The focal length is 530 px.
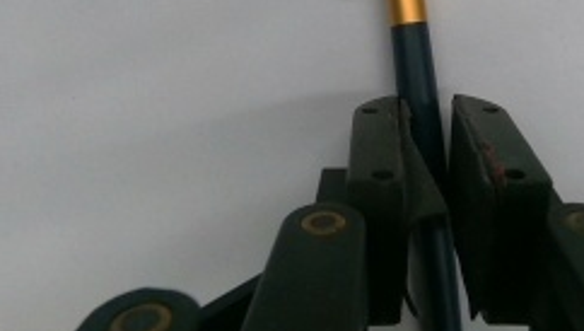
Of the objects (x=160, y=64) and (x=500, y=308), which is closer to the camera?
(x=500, y=308)

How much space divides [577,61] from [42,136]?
0.371 ft

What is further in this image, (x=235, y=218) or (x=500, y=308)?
(x=235, y=218)

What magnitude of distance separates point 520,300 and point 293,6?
0.070 meters

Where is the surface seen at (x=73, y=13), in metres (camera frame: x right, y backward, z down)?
(-0.045, -0.114, -0.032)

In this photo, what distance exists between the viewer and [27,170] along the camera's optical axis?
120 mm

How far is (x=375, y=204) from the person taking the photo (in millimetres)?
70

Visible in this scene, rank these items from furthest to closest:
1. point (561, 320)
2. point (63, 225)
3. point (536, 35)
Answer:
point (63, 225)
point (536, 35)
point (561, 320)

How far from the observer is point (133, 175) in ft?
0.384

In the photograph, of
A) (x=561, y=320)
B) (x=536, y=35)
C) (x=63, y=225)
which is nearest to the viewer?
(x=561, y=320)

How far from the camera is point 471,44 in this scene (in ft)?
0.336

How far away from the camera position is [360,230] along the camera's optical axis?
0.217 feet

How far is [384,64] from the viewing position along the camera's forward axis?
0.106m

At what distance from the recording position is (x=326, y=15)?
106 mm

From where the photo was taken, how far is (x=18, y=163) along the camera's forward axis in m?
0.120

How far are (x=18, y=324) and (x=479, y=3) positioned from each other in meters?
0.119

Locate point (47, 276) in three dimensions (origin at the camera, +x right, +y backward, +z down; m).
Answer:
(-0.051, -0.123, 0.023)

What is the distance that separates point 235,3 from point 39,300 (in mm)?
76

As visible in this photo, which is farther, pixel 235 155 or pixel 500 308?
pixel 235 155

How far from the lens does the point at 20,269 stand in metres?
0.124

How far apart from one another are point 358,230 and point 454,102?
0.035 meters

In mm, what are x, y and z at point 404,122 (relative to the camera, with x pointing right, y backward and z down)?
(19, -87, -7)
